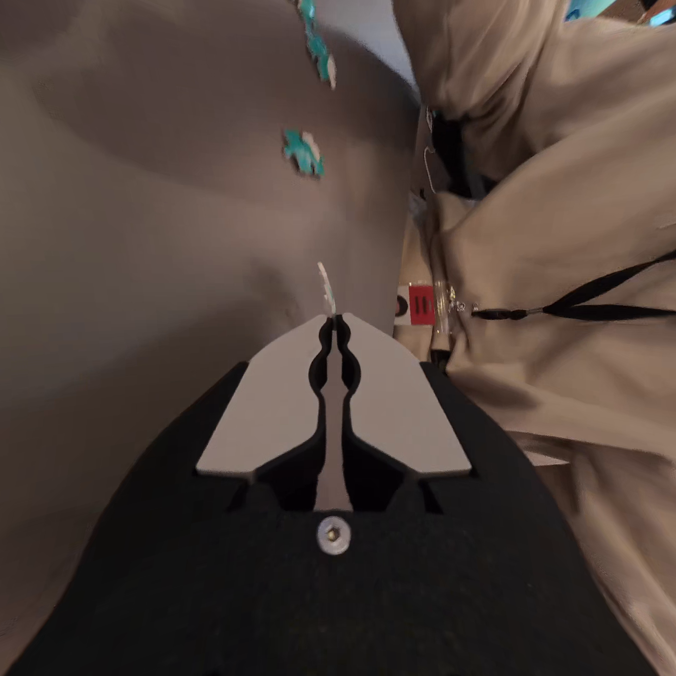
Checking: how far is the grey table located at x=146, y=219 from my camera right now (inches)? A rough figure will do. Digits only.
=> 5
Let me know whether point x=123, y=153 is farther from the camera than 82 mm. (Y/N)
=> Y
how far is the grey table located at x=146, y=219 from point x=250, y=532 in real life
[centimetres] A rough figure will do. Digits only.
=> 12
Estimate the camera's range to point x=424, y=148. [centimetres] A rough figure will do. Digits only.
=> 41
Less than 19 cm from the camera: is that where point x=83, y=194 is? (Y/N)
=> Y
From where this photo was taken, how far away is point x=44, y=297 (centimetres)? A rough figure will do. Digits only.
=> 9
